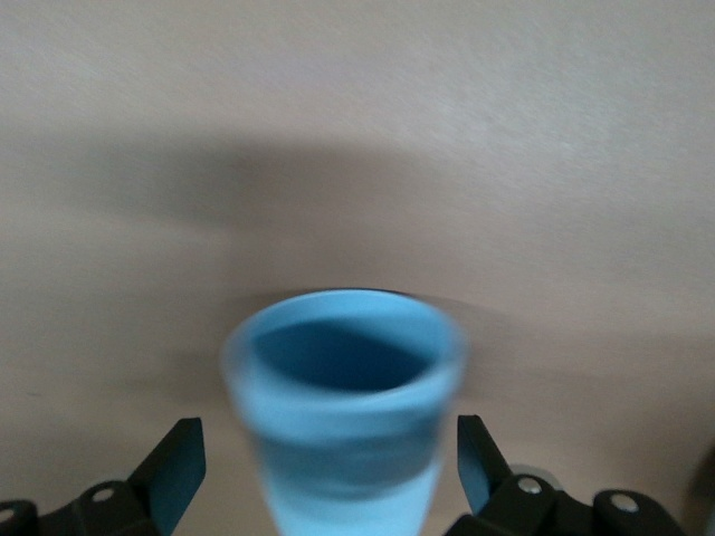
Query: how much left or right till im lined up with the cup
Answer in millimetres.
Result: Right by 3 mm
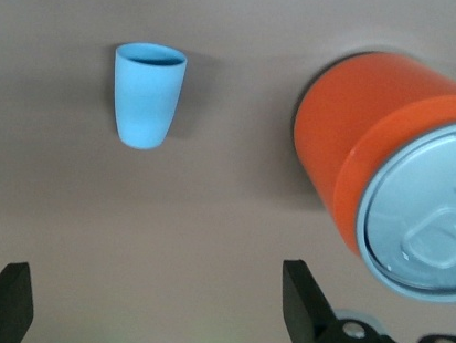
Query: how much left or right till im lined up with the cup seen at (150, 69)
A: right by 22 mm B: left by 22 mm
Result: B
